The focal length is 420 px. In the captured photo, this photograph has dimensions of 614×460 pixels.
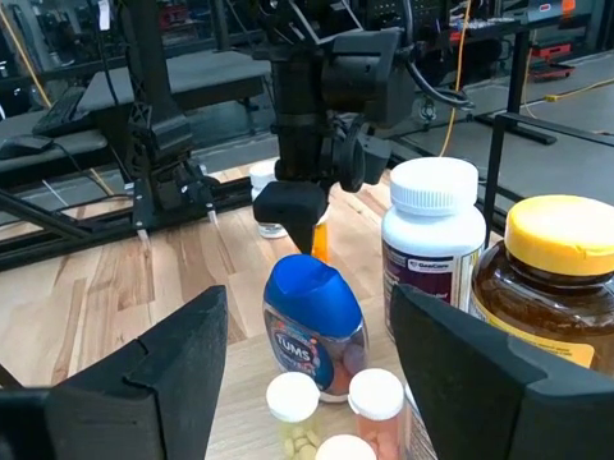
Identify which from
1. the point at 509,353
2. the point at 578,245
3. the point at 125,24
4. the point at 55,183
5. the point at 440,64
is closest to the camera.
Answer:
the point at 509,353

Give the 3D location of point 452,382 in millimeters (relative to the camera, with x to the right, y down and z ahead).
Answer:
(27, 28, 78)

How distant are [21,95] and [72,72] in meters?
0.419

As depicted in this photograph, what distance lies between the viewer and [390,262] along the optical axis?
0.889 ft

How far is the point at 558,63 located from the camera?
3.860 m

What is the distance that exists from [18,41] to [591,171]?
12.561 feet

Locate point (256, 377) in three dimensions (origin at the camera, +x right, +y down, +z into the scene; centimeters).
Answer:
(-3.7, 10.7, 29.6)

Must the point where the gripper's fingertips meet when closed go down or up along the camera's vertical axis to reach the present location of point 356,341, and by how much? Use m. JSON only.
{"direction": "down", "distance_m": 0.045}

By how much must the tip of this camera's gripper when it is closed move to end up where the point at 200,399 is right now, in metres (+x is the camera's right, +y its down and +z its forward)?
(-0.023, 0.013, -0.033)

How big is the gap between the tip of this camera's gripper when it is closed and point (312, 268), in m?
0.138

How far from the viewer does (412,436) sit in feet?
0.724

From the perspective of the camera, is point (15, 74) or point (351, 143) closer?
point (351, 143)

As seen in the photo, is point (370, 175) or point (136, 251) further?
point (136, 251)

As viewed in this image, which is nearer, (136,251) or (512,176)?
(136,251)

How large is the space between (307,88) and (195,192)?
326 mm

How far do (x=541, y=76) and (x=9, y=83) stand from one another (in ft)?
14.304

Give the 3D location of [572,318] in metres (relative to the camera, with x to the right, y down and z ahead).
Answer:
(0.108, 0.036, 0.176)

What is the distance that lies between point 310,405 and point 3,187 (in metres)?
0.872

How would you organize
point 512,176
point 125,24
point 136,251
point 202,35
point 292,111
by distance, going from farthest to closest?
point 202,35 → point 512,176 → point 136,251 → point 125,24 → point 292,111

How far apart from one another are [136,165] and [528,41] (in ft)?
9.665

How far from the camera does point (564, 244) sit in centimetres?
17.2

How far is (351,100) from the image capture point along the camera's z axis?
13.13 inches

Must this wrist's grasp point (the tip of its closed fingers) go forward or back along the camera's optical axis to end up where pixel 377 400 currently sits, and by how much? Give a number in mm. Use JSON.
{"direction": "forward", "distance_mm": 90}

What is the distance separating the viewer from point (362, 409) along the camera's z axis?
0.198 metres

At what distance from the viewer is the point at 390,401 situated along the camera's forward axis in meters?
0.199

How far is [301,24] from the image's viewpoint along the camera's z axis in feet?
1.061

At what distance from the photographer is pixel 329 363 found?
0.241 meters
